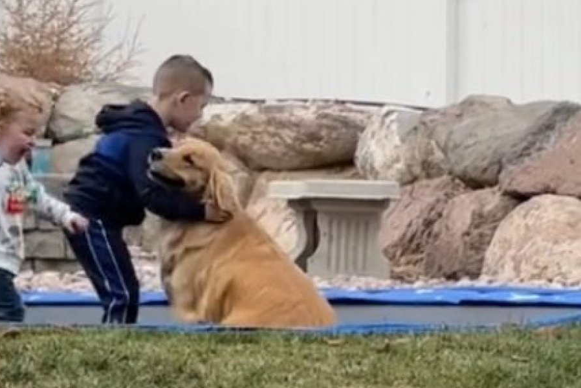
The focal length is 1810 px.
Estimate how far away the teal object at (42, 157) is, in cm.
1271.1
